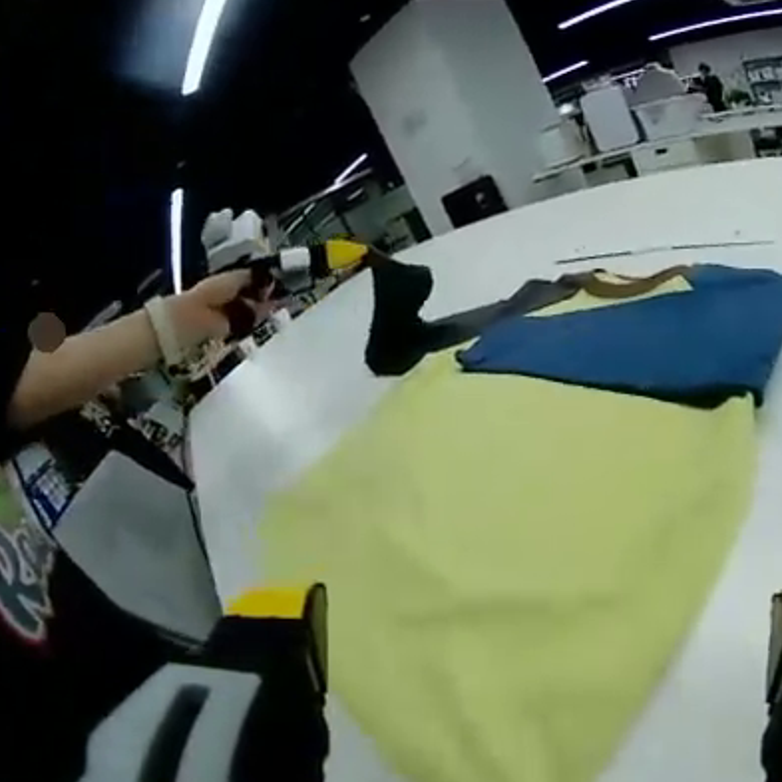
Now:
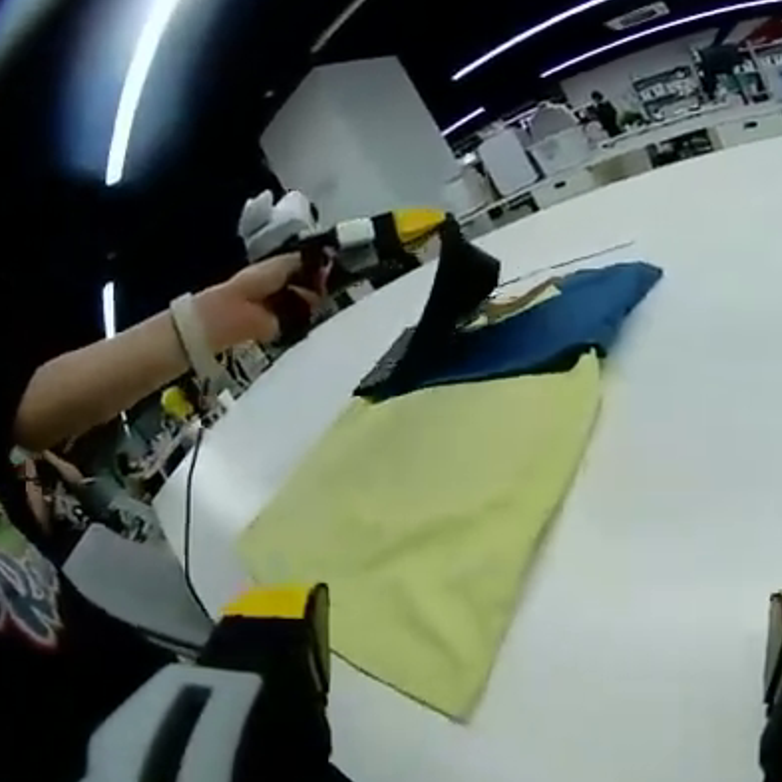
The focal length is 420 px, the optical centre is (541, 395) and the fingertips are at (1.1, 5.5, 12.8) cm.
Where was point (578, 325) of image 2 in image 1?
[724, 345]
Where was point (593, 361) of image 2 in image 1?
[748, 406]
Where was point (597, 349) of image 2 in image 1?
[754, 393]
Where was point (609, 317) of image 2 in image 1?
[769, 349]
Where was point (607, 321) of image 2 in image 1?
[767, 356]
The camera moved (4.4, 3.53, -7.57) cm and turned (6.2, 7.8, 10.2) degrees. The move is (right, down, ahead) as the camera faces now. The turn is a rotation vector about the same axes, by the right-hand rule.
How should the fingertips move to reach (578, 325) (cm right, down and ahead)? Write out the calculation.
Match in image 1: (724, 345)
Lens distortion: too large to triangulate
Estimated depth ≈ 32.8 cm
Right of the camera = (x - centre x) · depth / focal length = (578 - 541) · 32.8 / 420 = 2.9 cm
Down from the camera = (y - centre y) · depth / focal length = (325 - 395) · 32.8 / 420 = -5.5 cm
Offset = (right, down, depth) - fingertips = (2.9, -5.5, 32.8) - (1.1, 5.5, 12.8) = (1.8, -11.0, 20.0) cm
Between the fingers? no
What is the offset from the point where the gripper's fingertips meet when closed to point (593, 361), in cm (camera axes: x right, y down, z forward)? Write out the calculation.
Match in image 1: (748, 406)
Lens distortion: too large to triangulate
Estimated depth ≈ 28.3 cm
Right of the camera = (x - centre x) · depth / focal length = (593 - 541) · 28.3 / 420 = 3.5 cm
Down from the camera = (y - centre y) · depth / focal length = (361 - 395) · 28.3 / 420 = -2.3 cm
Offset = (right, down, depth) - fingertips = (3.5, -2.3, 28.3) - (1.1, 5.5, 12.8) = (2.4, -7.8, 15.5) cm
Between the fingers? no
